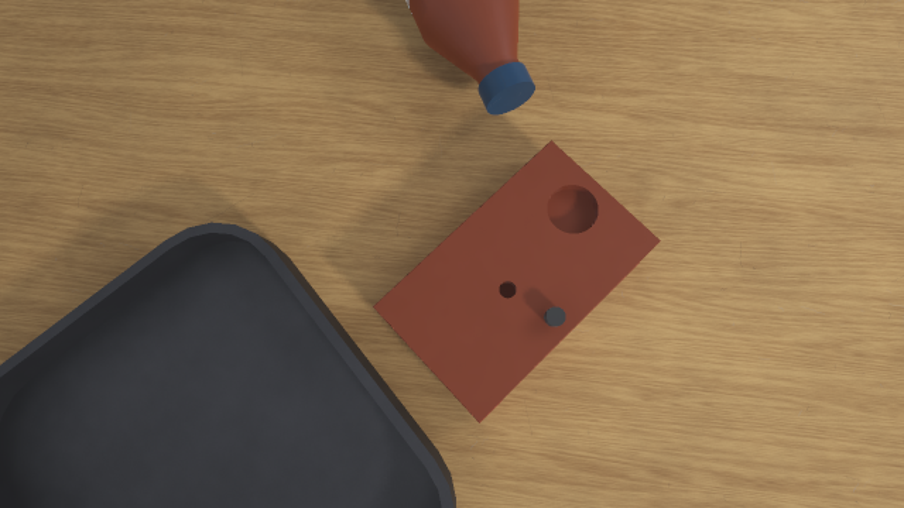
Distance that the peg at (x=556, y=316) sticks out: 8 mm
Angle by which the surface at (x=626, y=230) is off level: 0 deg
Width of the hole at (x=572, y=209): 28 mm
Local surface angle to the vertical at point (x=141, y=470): 90 deg
